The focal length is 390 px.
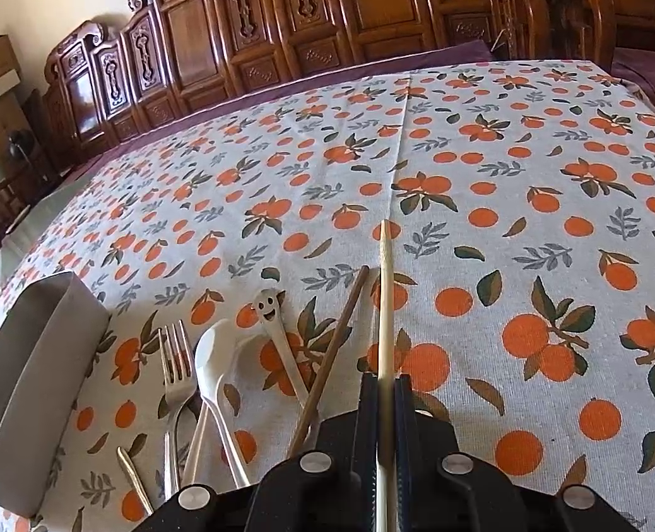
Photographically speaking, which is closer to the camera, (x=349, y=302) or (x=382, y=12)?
(x=349, y=302)

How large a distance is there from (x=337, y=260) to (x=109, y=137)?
1.745 m

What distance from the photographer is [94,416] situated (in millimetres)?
233

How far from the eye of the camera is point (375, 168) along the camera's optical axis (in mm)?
343

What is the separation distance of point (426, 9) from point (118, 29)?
1268mm

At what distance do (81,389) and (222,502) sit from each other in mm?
267

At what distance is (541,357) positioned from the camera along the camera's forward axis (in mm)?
165

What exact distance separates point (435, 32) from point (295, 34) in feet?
1.486

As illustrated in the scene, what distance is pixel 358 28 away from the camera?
1.063m

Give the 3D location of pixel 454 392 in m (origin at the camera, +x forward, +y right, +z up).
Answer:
(0.169, 0.059, -0.060)

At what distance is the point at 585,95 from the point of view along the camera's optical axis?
35.6cm

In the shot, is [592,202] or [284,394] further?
[592,202]

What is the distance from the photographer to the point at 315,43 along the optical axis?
1.126m

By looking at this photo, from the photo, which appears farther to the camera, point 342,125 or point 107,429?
point 342,125

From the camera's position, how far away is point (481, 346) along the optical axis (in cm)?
18.2

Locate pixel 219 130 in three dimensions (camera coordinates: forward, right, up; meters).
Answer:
(0.602, -0.182, 0.222)

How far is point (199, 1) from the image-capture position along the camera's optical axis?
113.4cm
